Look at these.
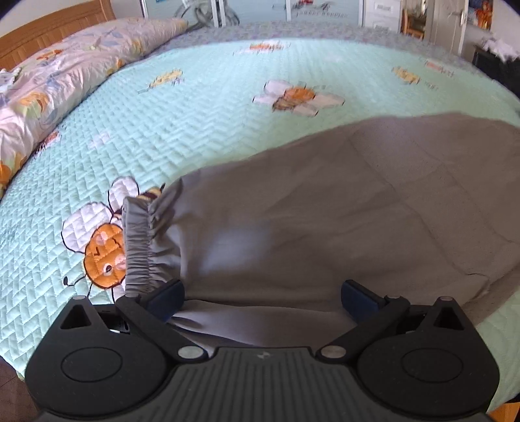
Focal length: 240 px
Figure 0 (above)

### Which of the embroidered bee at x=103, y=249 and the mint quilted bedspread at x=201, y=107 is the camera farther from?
The mint quilted bedspread.

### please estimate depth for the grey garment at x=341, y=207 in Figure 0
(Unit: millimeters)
198 millimeters.

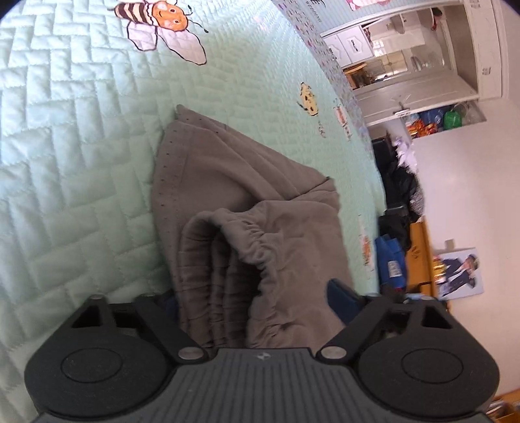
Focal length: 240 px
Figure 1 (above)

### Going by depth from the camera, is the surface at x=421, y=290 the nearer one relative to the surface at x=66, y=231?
No.

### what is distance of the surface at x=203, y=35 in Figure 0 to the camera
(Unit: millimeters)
938 millimeters.

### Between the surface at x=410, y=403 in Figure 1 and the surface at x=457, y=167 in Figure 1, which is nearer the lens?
The surface at x=410, y=403 in Figure 1.

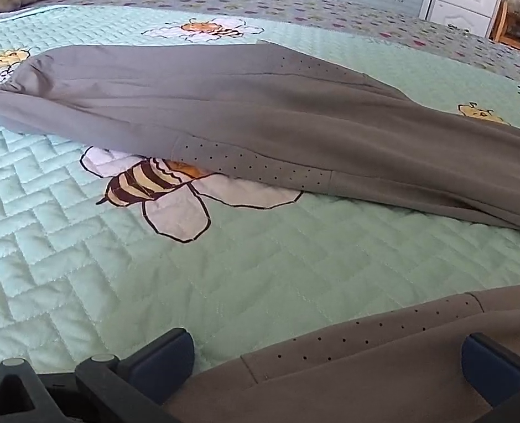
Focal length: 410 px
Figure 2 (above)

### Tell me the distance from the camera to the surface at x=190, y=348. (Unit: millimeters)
133 millimeters.

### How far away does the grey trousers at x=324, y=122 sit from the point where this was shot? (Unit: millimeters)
262 millimeters.

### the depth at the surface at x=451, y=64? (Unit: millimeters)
633 millimeters.

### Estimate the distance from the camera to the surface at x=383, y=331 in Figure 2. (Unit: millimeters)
145 millimeters.

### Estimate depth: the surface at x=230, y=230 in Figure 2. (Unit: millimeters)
199 millimeters.

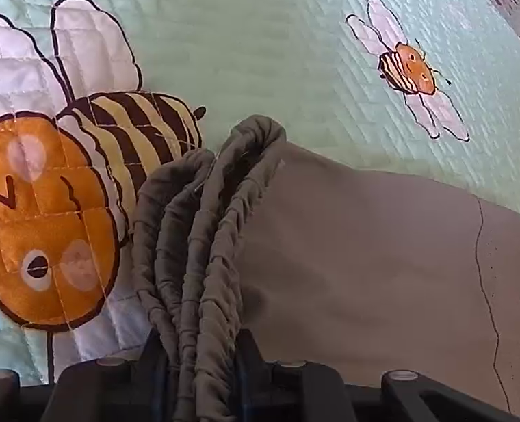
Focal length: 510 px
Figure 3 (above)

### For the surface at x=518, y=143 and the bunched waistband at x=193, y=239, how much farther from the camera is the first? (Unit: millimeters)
360 millimeters.

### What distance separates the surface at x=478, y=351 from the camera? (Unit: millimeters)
257 millimeters.

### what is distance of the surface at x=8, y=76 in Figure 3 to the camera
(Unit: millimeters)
158 millimeters.

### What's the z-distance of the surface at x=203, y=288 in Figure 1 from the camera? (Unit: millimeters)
119 millimeters.

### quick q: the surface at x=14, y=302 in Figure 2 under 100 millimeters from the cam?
No.

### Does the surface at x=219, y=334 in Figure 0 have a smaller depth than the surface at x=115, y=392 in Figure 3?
No.

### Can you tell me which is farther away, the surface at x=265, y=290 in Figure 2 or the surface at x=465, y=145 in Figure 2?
The surface at x=465, y=145 in Figure 2.

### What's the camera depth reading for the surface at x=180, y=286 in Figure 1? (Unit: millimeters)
109 millimeters.

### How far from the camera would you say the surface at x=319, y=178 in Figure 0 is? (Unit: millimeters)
218 millimeters.

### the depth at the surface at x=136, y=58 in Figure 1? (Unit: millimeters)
114 millimeters.

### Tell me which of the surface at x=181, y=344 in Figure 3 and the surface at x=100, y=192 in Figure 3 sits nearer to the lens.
The surface at x=181, y=344 in Figure 3.

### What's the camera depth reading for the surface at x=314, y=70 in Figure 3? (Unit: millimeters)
297 millimeters.

